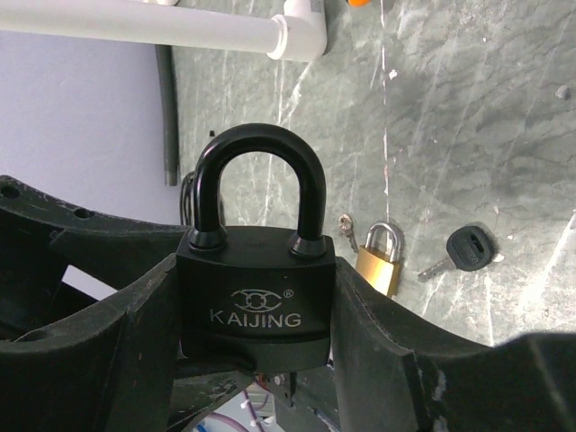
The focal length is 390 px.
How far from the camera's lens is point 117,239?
17.6cm

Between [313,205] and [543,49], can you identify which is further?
[543,49]

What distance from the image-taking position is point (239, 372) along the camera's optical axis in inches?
5.19

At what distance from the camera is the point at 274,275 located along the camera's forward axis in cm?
12.1

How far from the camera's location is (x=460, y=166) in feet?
0.81

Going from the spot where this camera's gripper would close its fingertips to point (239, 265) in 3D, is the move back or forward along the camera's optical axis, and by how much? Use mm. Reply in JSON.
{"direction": "back", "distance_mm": 28}

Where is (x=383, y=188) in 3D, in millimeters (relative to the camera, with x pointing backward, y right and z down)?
(-302, 73, -21)

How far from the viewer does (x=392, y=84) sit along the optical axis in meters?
0.28

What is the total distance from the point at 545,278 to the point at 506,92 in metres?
0.10

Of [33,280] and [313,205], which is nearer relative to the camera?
[313,205]

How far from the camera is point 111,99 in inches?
26.14

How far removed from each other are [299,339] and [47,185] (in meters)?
0.64

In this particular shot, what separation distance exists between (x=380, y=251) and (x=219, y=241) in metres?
0.21

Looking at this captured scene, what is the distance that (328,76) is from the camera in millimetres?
338

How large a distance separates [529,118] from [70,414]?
0.24m

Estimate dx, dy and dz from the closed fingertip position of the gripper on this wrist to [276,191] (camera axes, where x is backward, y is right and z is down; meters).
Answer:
(-0.284, -0.001, -0.045)

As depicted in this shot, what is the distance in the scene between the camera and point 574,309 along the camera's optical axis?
0.20m

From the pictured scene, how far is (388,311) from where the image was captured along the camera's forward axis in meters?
0.09

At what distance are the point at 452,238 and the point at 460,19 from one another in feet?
0.44

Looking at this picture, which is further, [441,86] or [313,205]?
[441,86]

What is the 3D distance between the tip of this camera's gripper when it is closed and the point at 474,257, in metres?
0.16

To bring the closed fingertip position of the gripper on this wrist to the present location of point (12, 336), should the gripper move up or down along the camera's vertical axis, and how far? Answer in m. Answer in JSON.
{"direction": "down", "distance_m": 0.031}

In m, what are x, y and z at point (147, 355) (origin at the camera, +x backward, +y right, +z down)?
(-0.096, -0.035, 0.035)

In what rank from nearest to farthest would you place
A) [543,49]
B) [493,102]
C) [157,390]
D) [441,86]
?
[157,390]
[543,49]
[493,102]
[441,86]

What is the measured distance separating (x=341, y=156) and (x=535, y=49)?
16.1 cm

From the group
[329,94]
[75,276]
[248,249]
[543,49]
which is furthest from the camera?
[75,276]

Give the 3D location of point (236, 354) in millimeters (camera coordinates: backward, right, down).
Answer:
(-132, -18, 47)
